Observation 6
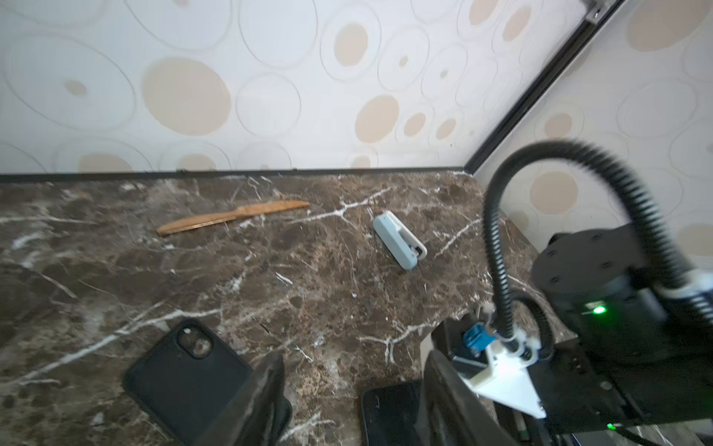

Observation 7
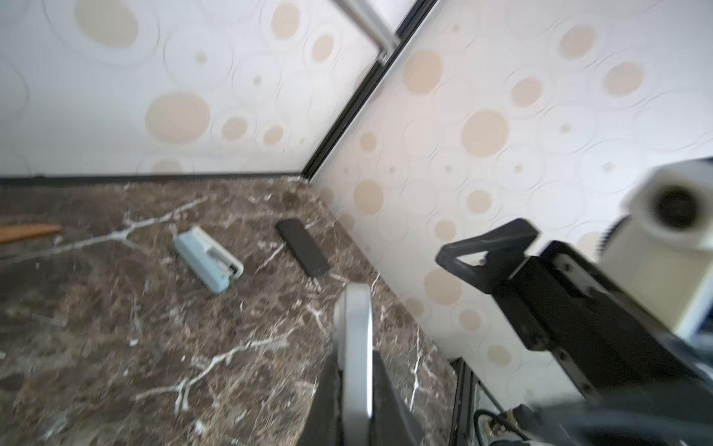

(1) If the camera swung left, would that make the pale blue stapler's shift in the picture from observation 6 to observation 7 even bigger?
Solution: no
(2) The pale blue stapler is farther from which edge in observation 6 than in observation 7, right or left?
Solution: left
